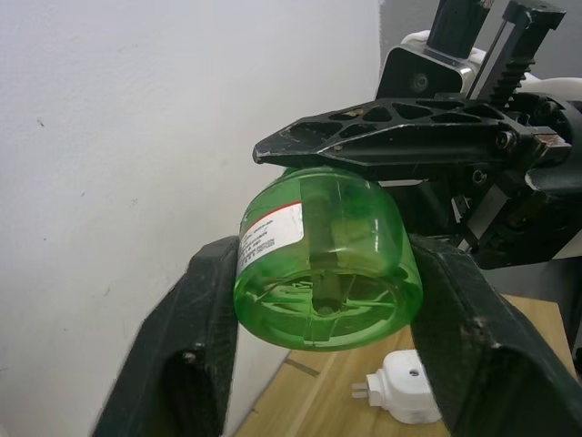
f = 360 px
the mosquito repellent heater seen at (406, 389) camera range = 337 millimetres
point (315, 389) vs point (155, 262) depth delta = 93 millimetres
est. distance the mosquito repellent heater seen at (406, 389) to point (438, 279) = 315 millimetres
